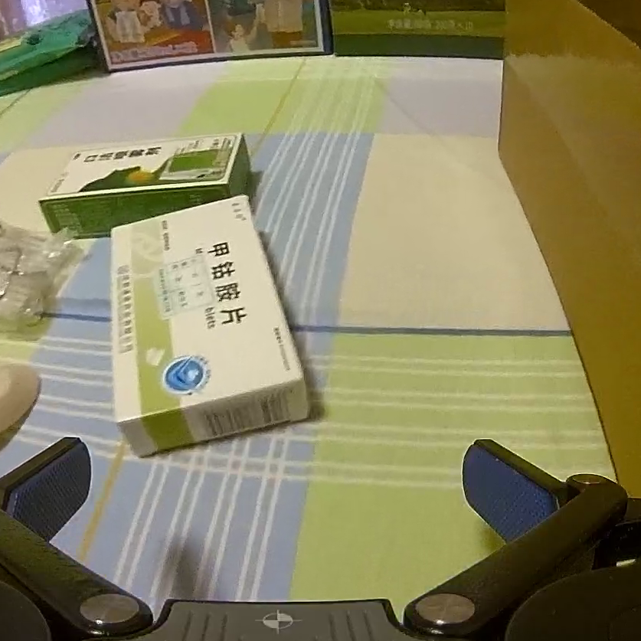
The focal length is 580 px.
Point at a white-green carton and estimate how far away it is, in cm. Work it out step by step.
Location: (203, 351)
Edges: (112, 344), (281, 304)
Span in pixels = sqrt((281 - 112)**2 + (344 - 304)**2) = 174 px
Physical span ~ 7.0 cm
Depth = focal length * physical span / span in pixels = 580 * 7.0 / 174 = 23.3 cm
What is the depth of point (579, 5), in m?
0.169
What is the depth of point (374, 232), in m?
0.295
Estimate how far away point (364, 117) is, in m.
0.385
